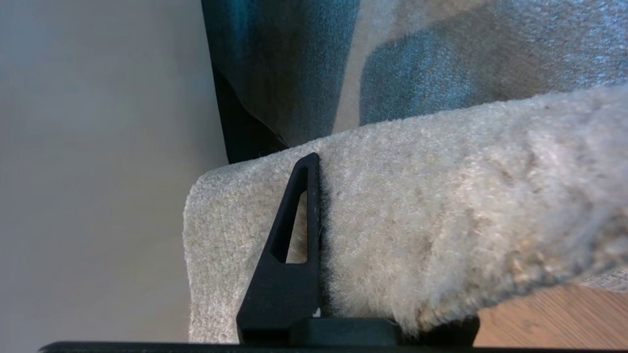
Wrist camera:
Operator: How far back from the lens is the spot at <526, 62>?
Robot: I'd say 0.172 m.
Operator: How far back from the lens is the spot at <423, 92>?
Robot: I'd say 0.235 m.
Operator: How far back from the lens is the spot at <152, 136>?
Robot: I'd say 0.196 m.
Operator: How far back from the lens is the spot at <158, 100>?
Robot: I'd say 0.181 m.
